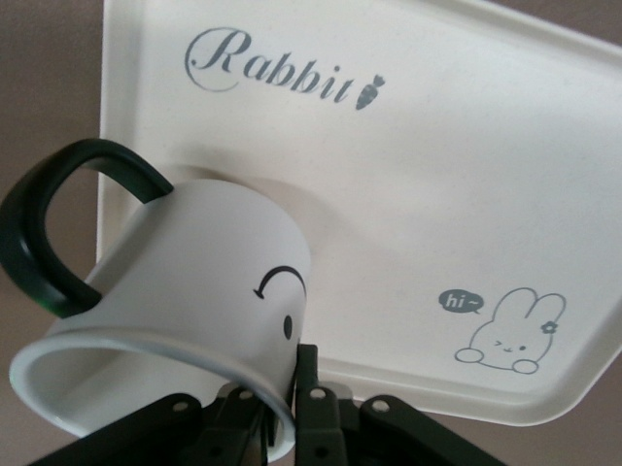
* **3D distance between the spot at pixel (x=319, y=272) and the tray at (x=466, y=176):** 92 mm
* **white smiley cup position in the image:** (x=194, y=291)
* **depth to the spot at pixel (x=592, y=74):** 170 mm
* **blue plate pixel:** not in this picture
